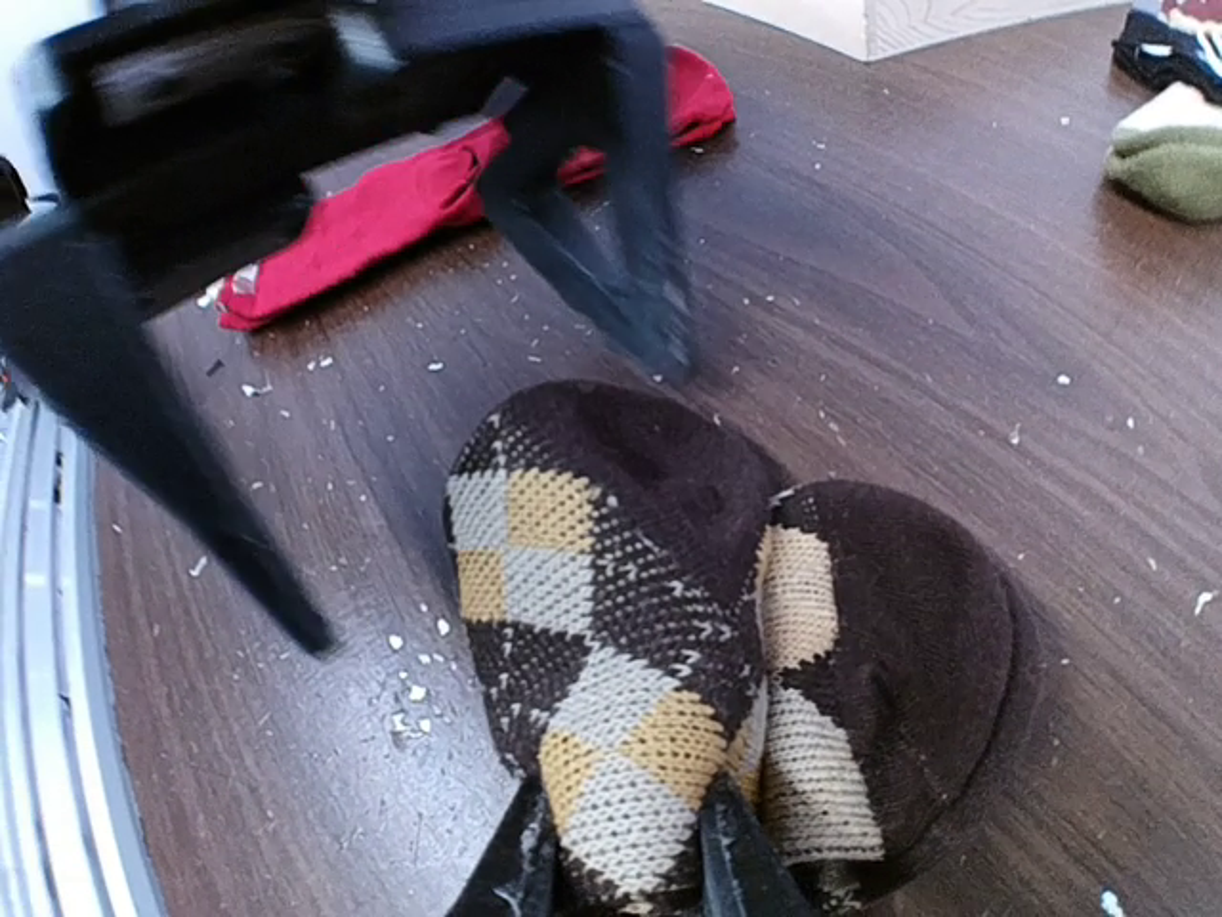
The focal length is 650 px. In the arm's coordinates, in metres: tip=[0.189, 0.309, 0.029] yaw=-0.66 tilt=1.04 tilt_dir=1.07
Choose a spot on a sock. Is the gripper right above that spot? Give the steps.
Sock: pixel (422, 195)
Going straight down, the gripper lands at: (630, 801)
Gap right in the image ~ -0.084 m
Gap up in the image ~ 0.214 m
Image right, in the arm's axes = (cos(yaw), sin(yaw)) = (cos(-0.66), sin(-0.66)) = (0.790, -0.613)
Image up, in the arm's axes = (-sin(yaw), cos(yaw)) = (0.613, 0.790)
Move = gap right * image right + gap up * image up = -0.084 * (0.790, -0.613) + 0.214 * (0.613, 0.790) = (0.065, 0.221) m
New position = tip + move = (0.189, 0.309) + (0.065, 0.221) = (0.254, 0.530) m
Distance to move = sqrt(0.065**2 + 0.221**2) = 0.230 m
Lined up (within 0.02 m)? 0.230 >= 0.02, so no
